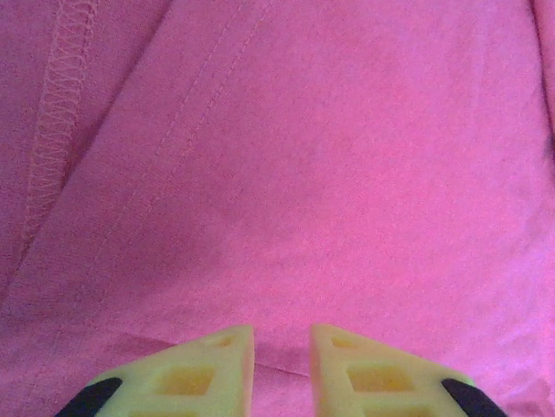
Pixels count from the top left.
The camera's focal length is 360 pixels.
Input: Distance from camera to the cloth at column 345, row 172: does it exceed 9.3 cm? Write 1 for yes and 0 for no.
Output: 1
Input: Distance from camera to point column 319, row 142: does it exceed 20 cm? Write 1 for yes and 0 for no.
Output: 0
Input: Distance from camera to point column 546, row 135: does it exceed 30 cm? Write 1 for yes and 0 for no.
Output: 0
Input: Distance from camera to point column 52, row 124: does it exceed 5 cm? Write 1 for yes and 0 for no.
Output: 1
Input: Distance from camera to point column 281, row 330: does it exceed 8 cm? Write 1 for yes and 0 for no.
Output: 1
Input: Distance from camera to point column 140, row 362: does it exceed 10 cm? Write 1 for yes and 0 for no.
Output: 0
